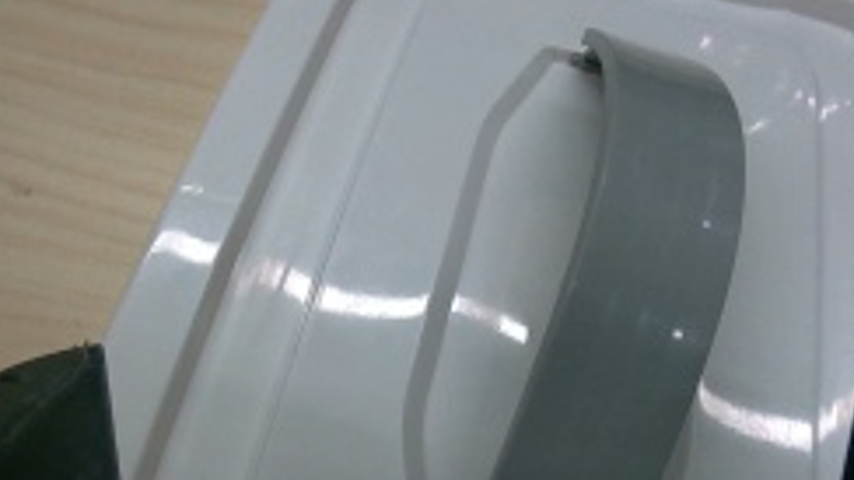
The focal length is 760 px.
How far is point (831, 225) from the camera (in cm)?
16.8
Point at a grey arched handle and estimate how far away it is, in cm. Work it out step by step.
Position in the image: (628, 345)
Edge pixels: (553, 316), (708, 348)
Apparent size = √((708 − 553)² + (348 − 316)²) = 158 px
Real size ≈ 2.3 cm
Distance from the camera = focal length × real size ÷ apparent size = 760 × 2.3 ÷ 158 = 11.1 cm
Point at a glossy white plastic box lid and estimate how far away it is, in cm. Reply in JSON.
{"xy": [344, 292], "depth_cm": 16.0}
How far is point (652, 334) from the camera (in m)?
0.114
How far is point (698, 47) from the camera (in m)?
0.194
